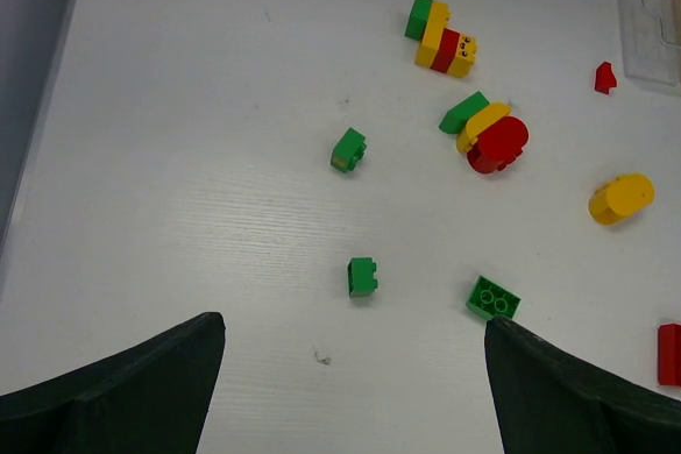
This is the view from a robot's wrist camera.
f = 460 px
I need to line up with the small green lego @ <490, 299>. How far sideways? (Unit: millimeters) My estimate is 122 mm to the right.
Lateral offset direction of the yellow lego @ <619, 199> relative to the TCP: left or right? Right, as far as I can tell.
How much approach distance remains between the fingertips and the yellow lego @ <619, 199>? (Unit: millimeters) About 280 mm.
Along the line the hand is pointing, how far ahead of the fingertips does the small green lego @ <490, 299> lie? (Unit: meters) 0.174 m forward.
